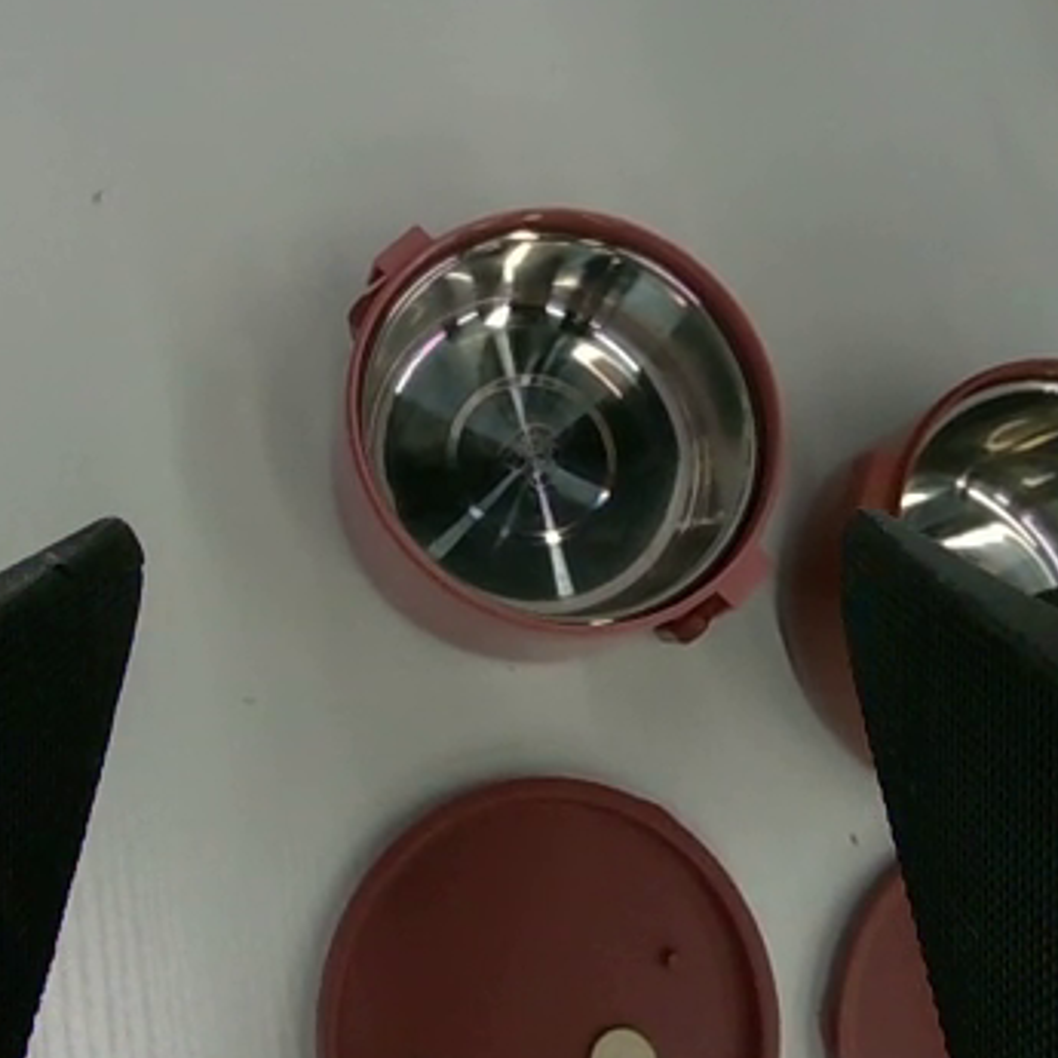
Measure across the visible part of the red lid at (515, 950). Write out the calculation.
Physical span ≈ 13.9 cm
Edge pixels: (332, 950), (765, 950)
Span in the image = 765 - 332 = 433 px
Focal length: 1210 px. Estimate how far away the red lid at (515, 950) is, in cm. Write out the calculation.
Distance = focal length × physical span / span in the image = 1210 × 13.9 / 433 = 38.8 cm
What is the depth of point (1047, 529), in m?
0.438
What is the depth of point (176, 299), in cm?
44.0
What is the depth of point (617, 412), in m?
0.438
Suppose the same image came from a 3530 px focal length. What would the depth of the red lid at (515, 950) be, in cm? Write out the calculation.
Distance = focal length × physical span / span in the image = 3530 × 13.9 / 433 = 113.3 cm
